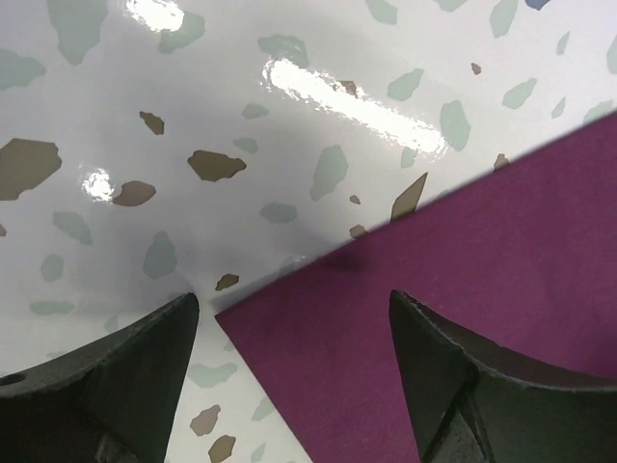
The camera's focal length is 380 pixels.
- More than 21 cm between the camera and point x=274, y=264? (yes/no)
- No.
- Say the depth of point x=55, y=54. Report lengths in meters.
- 0.107 m.
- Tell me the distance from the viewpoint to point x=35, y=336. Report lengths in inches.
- 5.5 in.
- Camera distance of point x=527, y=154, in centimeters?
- 16.1 cm.
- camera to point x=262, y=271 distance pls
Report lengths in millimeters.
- 153 mm.
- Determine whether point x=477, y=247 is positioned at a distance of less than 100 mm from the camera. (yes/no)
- No.
